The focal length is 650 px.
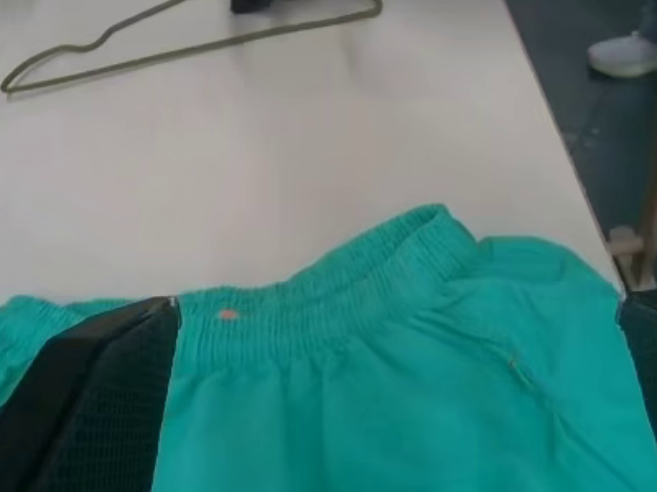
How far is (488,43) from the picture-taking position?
0.355 m

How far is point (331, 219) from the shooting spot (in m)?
0.304

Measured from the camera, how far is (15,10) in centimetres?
56.0

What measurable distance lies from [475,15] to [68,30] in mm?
316

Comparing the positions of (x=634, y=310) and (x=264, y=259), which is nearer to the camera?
(x=634, y=310)

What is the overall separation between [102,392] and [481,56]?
1.047ft

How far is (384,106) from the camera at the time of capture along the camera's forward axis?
0.347 metres

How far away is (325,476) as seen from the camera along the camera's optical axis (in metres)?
0.213

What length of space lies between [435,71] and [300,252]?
13.4 centimetres

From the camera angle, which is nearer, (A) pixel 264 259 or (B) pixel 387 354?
(B) pixel 387 354

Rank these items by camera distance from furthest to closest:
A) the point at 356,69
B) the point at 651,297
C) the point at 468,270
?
the point at 356,69, the point at 468,270, the point at 651,297

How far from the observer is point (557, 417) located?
0.201 meters

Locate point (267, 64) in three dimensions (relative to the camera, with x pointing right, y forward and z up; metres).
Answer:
(-0.037, 0.403, 0.111)

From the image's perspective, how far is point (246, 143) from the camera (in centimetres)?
36.1

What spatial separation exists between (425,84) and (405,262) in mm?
137

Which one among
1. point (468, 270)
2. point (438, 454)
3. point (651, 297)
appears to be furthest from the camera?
point (468, 270)

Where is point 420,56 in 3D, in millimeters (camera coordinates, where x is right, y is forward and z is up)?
(52, 365, 106)

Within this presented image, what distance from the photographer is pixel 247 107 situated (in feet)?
1.251

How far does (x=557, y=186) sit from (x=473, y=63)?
0.102 meters

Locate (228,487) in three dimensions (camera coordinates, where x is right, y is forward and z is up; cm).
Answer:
(-3.4, 22.0, -8.2)

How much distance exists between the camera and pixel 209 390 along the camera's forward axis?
0.250m

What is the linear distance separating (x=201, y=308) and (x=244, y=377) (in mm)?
44
